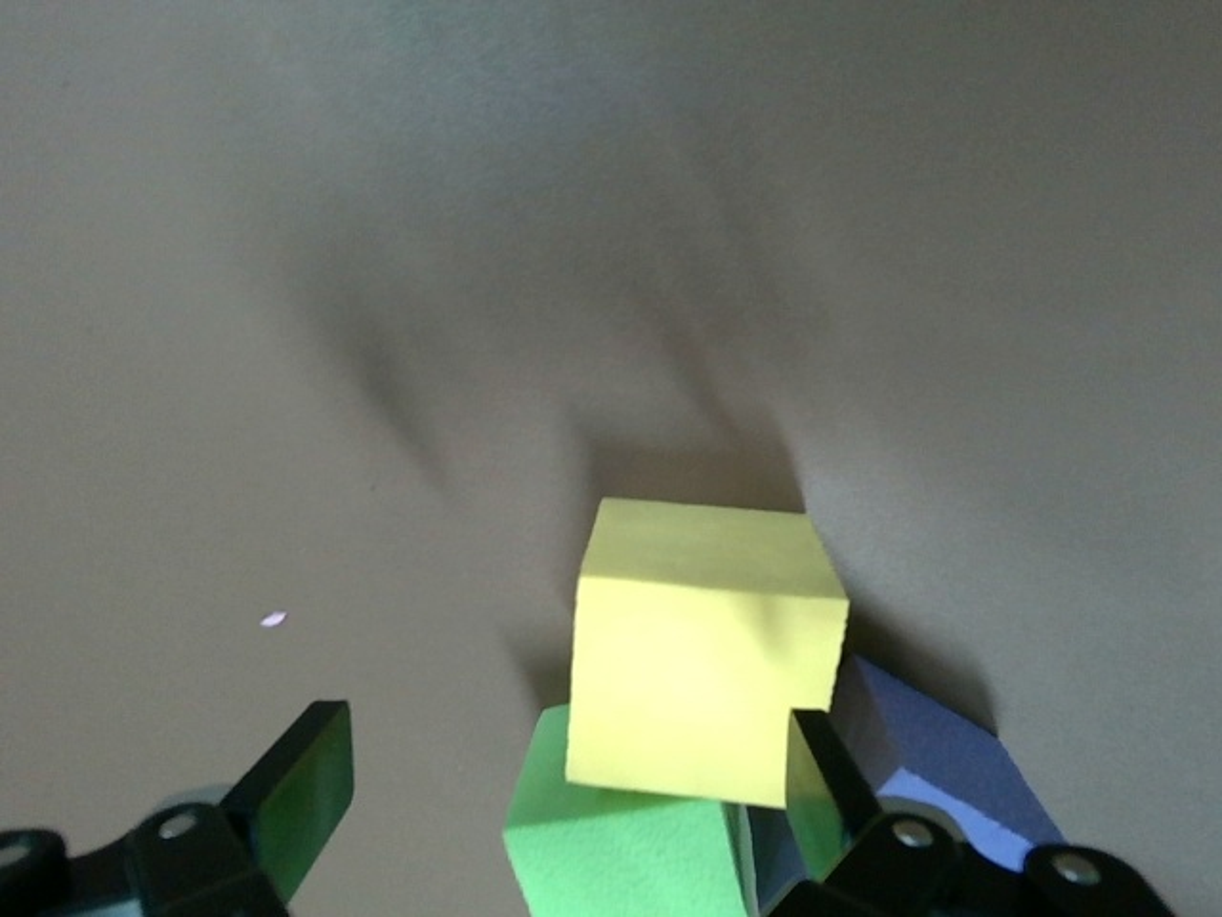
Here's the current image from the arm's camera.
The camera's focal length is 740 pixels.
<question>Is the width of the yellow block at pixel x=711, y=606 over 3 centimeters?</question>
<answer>yes</answer>
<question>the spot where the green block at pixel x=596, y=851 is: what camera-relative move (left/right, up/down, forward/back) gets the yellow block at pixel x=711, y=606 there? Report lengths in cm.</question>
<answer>2.8 to the left, 7.1 down, 2.3 forward</answer>
